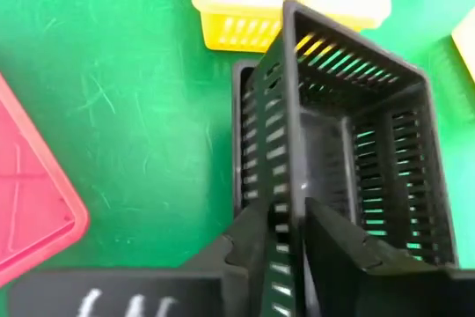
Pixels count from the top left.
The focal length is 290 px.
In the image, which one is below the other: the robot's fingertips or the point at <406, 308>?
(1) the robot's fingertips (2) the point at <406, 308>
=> 2
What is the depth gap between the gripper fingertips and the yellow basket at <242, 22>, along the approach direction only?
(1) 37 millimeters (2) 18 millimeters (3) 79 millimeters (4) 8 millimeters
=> 3
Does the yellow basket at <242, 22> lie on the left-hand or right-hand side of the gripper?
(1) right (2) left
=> 2
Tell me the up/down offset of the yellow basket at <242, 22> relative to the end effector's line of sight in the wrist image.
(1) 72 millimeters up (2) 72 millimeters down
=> 1
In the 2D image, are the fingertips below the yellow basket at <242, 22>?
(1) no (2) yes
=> 2
